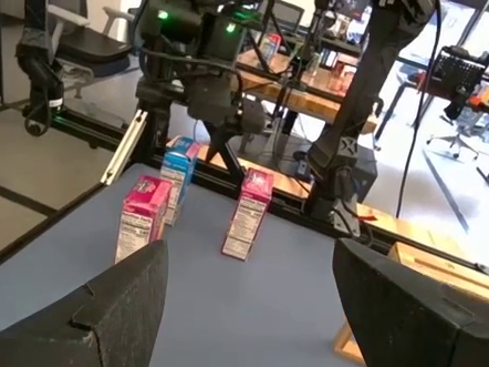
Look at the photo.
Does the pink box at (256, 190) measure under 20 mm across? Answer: No.
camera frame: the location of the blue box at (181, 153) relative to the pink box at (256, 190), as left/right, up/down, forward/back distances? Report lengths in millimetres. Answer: left 105; up 53; forward 27
